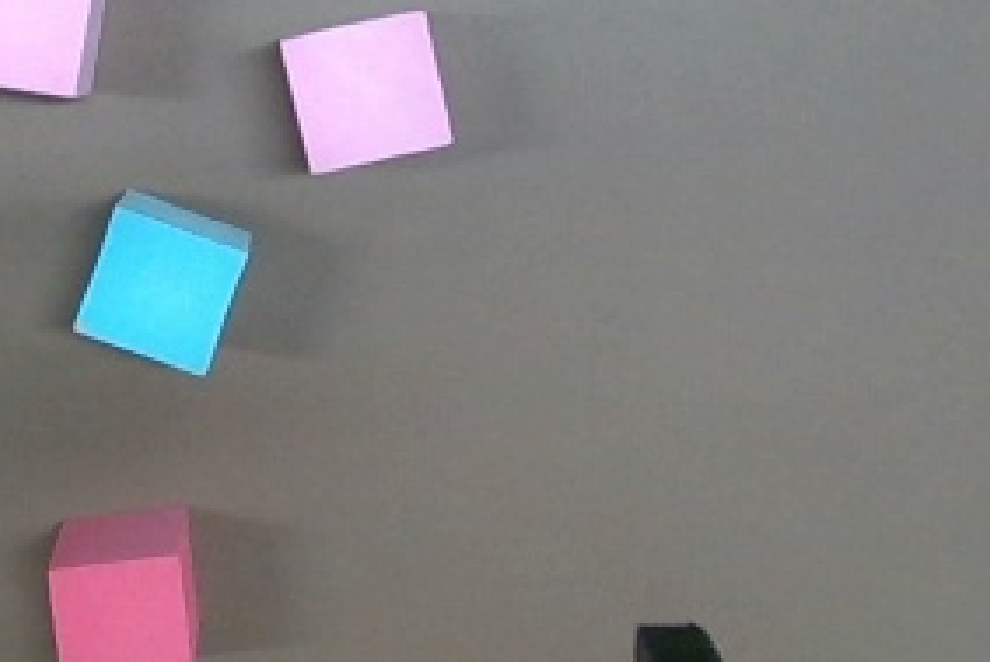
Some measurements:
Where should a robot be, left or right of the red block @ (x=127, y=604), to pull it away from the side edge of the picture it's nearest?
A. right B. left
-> A
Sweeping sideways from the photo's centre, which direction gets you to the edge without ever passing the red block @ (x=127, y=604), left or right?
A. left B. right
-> B
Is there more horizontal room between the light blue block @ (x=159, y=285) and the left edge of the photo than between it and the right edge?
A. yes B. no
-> B
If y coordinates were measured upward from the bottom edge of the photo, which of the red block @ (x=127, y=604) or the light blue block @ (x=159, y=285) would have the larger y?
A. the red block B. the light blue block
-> B
